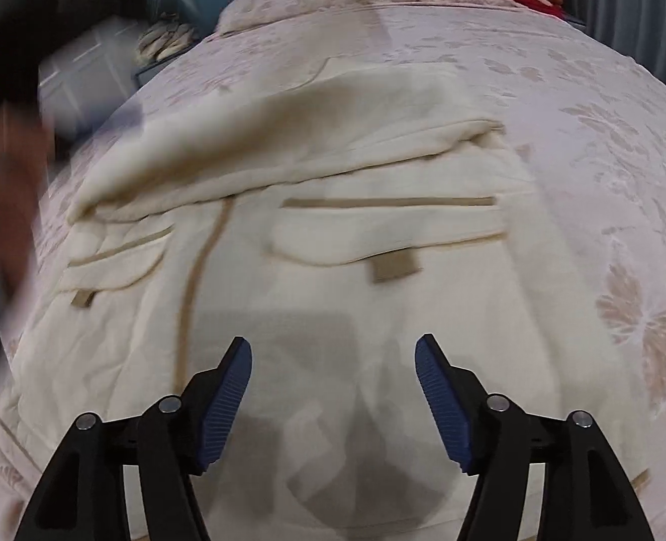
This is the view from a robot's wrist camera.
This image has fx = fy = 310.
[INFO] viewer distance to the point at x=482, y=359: 16.8 centimetres
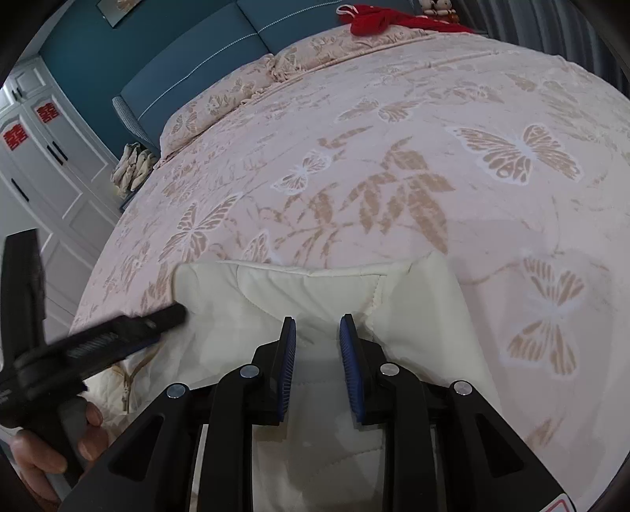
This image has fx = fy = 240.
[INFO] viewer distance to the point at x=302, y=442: 9.9 centimetres
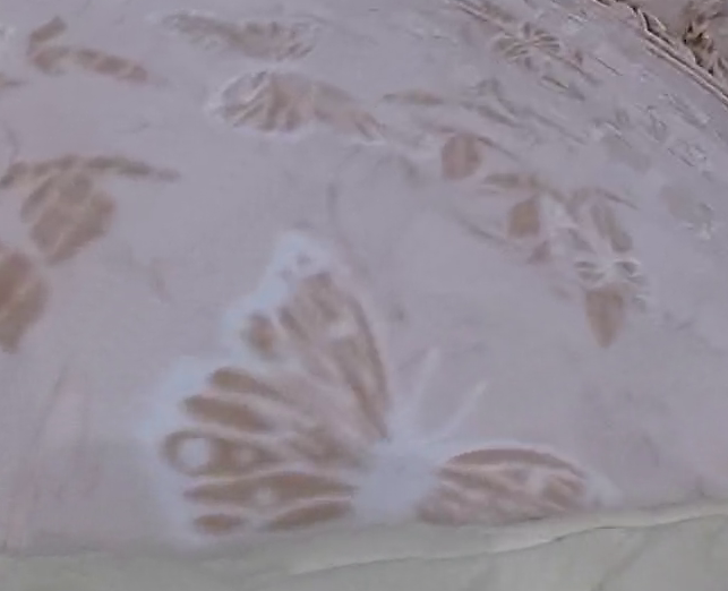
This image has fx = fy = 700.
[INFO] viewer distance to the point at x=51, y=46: 24.9 centimetres
